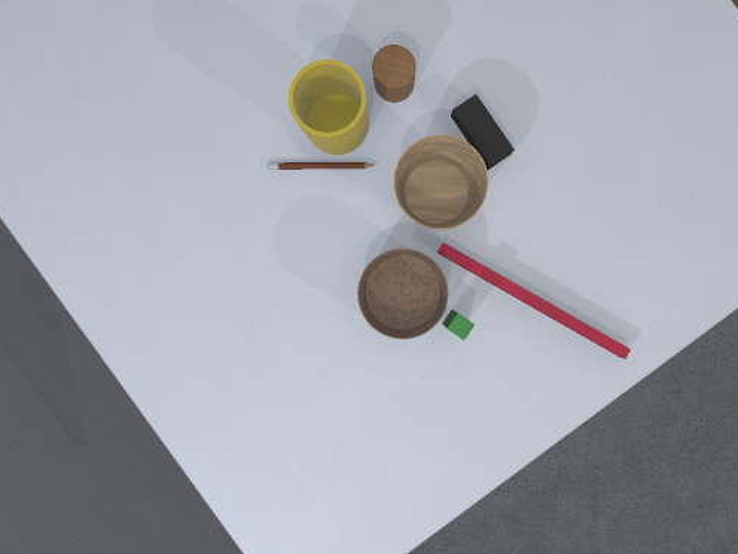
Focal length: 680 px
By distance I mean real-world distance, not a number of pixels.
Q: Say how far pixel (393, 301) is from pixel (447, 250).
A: 7.8 centimeters
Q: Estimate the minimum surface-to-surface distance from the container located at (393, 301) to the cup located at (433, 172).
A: 2.3 centimeters
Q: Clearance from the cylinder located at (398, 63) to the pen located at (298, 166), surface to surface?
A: 6.9 centimeters
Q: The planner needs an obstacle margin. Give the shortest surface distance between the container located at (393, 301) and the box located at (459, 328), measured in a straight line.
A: 0.9 centimeters
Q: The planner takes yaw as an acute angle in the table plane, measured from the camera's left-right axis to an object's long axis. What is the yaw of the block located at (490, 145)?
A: 56 deg
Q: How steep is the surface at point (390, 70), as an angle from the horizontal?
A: 0 deg
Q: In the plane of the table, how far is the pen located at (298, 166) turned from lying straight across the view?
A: 0 deg
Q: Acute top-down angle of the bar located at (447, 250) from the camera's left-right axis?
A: 30 deg
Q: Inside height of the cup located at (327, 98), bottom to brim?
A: 9.6 centimeters
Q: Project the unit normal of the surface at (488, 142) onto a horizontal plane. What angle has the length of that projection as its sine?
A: 1 deg
